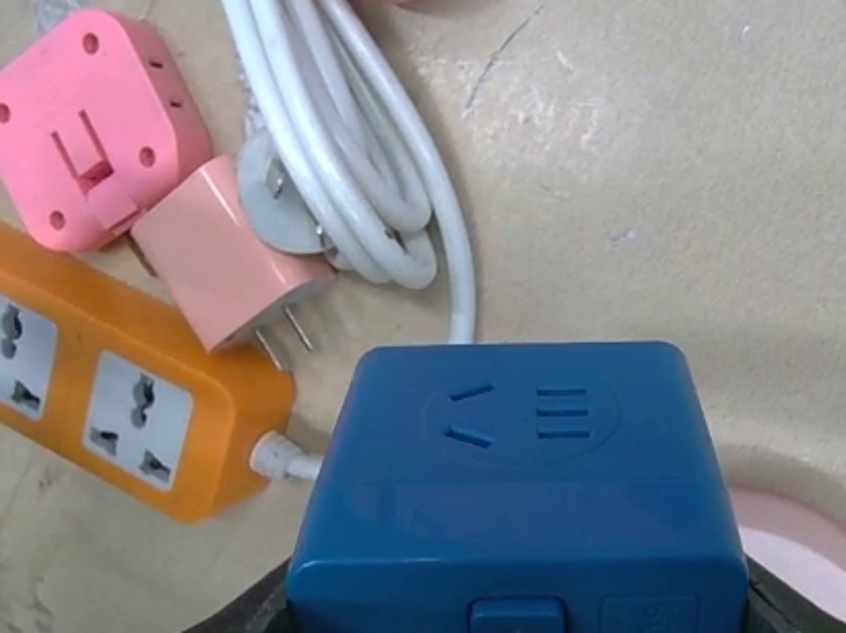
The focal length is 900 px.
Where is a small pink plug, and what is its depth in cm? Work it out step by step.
Pixel: (91, 126)
Edge pixels: (29, 49), (150, 206)
Span in pixels = sqrt((150 - 29)**2 + (206 - 49)**2) = 198 px
Physical span ~ 5.9 cm
Distance from the camera = focal length * physical span / span in pixels = 900 * 5.9 / 198 = 26.8 cm
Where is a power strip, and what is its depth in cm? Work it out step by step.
Pixel: (19, 328)
Edge pixels: (15, 429), (98, 270)
Span in pixels = sqrt((98 - 15)**2 + (429 - 270)**2) = 179 px
Physical span ~ 5.6 cm
Distance from the camera = focal length * physical span / span in pixels = 900 * 5.6 / 179 = 28.2 cm
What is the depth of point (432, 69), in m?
0.247
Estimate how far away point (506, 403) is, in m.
0.141
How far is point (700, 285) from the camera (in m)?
0.240
